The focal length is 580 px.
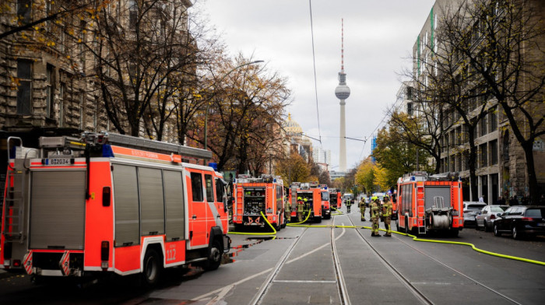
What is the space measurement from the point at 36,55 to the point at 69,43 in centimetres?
149

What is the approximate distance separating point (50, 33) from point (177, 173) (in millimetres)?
6450

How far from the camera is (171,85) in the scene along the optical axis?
920 inches

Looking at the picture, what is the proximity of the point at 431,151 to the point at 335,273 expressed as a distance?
126 feet

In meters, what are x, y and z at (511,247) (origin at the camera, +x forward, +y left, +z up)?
(20.72, -8.60, -3.44)

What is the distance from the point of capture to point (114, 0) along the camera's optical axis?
1716 centimetres

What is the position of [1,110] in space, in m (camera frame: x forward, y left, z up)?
(21.75, 10.23, 1.57)

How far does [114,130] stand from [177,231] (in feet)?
77.2

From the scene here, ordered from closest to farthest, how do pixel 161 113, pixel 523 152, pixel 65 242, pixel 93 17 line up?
pixel 65 242
pixel 93 17
pixel 161 113
pixel 523 152

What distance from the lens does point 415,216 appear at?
25.8 m

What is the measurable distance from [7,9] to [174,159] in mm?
5068

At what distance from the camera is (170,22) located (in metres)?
25.7

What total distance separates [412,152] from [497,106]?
18.5 metres

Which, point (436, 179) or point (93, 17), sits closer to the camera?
point (93, 17)

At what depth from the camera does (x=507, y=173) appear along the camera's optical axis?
44.1 metres

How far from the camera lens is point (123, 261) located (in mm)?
9562

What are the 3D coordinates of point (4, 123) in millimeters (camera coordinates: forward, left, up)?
(21969, 10244, 1115)

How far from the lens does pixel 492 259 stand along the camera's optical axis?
16.3 metres

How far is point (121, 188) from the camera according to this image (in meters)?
9.71

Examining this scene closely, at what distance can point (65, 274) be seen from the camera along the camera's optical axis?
9.33 metres

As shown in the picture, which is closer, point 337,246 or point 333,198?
point 337,246

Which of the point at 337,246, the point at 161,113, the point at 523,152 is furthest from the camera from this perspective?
the point at 523,152

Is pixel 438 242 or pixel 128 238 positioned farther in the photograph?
pixel 438 242
